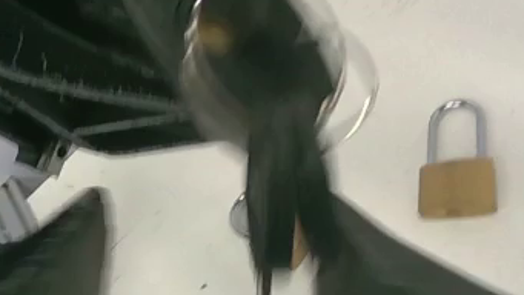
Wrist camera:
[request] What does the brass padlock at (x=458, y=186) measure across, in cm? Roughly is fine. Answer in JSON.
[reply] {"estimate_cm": 5}
